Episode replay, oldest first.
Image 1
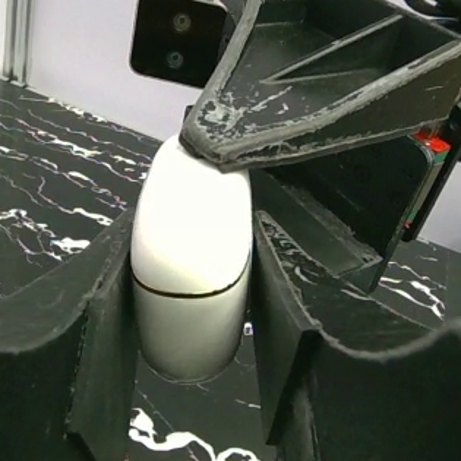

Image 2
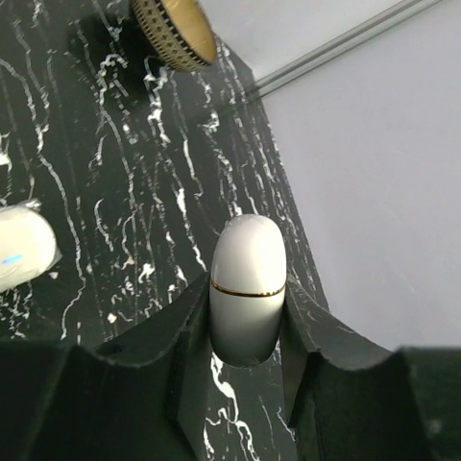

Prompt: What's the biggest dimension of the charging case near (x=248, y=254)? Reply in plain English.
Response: close to 4.7 centimetres

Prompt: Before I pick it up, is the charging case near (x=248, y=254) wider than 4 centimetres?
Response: Nope.

